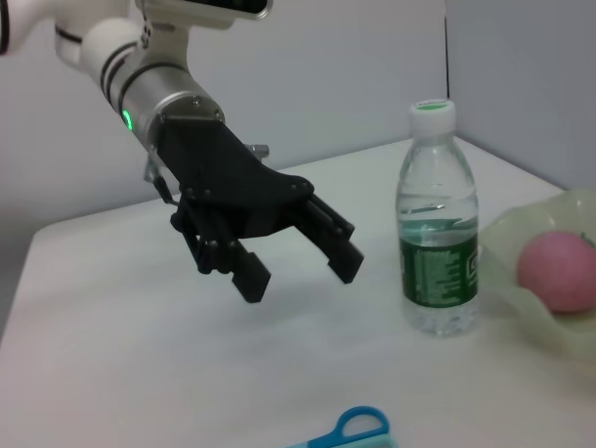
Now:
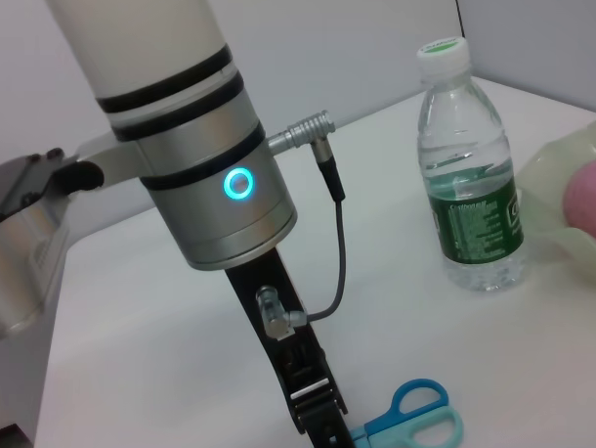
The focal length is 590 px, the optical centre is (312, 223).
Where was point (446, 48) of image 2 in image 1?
[435, 108]
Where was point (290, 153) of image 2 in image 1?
hidden
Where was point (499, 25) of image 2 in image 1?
[485, 93]
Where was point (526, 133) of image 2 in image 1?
[494, 196]
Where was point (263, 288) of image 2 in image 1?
moved
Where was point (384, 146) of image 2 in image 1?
[362, 185]
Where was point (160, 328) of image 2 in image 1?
[122, 323]
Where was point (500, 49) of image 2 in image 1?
[482, 114]
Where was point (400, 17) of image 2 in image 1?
[395, 68]
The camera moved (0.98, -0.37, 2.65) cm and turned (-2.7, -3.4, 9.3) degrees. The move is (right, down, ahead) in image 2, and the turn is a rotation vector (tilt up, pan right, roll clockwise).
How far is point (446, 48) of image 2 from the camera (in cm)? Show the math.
In image 1: (435, 108)
Lens distortion: small
Corrected for the turn = (435, 108) rotated by (2.7, 3.4, -9.3) degrees = (450, 55)
Parallax in y = 55 - 48 = 7 px, too small to triangulate
Depth by eye ≈ 36.4 cm
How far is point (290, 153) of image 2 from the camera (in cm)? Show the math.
In image 1: hidden, so can't triangulate
Depth by eye ≈ 80.5 cm
